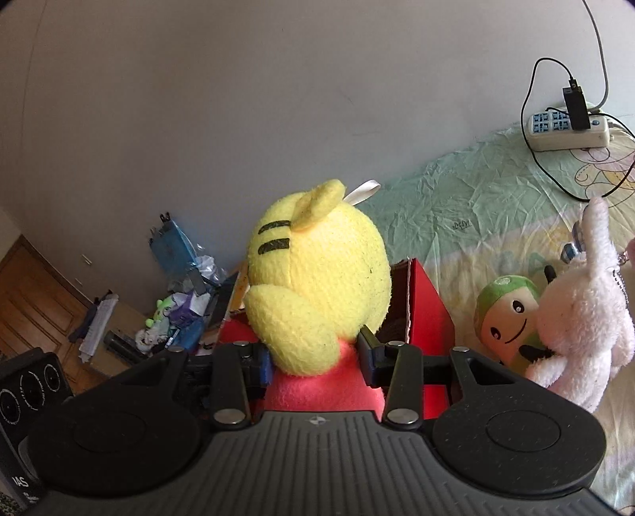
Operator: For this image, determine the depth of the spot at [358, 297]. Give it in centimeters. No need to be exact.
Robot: around 12 cm
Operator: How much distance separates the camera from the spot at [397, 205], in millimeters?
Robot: around 578 mm
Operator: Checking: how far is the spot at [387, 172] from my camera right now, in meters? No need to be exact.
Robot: around 0.66 m
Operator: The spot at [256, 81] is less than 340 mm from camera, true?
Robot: no
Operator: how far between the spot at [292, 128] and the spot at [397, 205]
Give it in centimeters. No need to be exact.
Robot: around 29 cm
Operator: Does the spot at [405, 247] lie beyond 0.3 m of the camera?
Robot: yes
